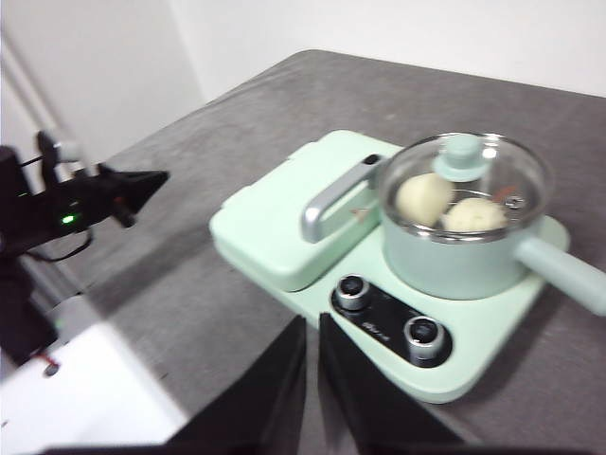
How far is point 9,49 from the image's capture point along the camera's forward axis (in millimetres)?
1174

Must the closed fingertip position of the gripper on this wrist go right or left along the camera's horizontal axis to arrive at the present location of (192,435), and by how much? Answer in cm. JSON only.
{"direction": "left", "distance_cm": 2.0}

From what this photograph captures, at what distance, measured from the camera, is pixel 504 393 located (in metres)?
0.398

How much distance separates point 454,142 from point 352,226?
0.149m

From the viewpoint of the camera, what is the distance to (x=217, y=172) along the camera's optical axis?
0.773m

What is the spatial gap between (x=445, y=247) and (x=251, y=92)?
2.438 ft

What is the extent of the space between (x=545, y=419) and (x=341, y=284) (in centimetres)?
21.5

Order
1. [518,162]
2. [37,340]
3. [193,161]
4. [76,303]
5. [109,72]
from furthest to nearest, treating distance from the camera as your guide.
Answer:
[109,72] > [193,161] > [76,303] > [37,340] > [518,162]

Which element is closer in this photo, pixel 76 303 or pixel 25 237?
pixel 25 237

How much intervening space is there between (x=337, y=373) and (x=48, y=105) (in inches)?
59.36

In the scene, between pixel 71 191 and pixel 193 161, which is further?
pixel 193 161

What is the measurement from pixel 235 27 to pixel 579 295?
4.030ft

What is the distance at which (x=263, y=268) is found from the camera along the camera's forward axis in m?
0.468

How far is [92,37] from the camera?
1.306 meters

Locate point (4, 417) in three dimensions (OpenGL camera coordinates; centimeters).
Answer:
(-35.0, -21.9, -48.5)

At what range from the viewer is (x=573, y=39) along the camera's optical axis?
0.690 m

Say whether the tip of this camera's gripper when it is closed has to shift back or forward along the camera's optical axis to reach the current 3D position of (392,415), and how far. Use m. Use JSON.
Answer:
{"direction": "back", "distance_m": 0.050}

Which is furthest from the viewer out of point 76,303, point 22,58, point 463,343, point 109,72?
point 109,72

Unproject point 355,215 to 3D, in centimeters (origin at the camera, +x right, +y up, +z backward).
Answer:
(5.2, 1.2, -49.1)

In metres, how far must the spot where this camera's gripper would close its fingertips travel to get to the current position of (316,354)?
0.358

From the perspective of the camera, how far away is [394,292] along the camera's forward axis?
0.440 m

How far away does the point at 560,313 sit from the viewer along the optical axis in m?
0.445

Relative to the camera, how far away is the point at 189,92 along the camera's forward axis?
5.274 ft

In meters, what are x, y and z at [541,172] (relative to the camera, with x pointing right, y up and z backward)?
(0.212, 0.050, -0.395)

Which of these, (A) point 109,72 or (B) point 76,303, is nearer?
(B) point 76,303

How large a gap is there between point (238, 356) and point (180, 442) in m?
0.437

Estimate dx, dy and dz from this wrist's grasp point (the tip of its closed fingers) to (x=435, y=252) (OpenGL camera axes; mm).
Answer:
(110, 6, -259)
